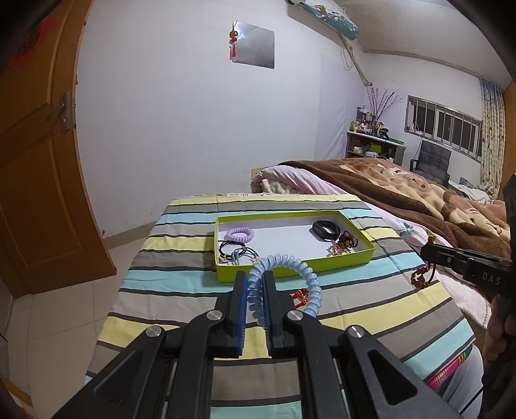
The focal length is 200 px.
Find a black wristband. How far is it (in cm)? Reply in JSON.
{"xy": [323, 231], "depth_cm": 38.6}
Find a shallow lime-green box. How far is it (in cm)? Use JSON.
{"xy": [282, 233], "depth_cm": 40.8}
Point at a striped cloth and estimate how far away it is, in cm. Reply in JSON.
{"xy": [171, 284], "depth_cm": 27.7}
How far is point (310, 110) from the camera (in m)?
1.676
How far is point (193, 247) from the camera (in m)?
0.360
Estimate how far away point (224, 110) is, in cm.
123.0
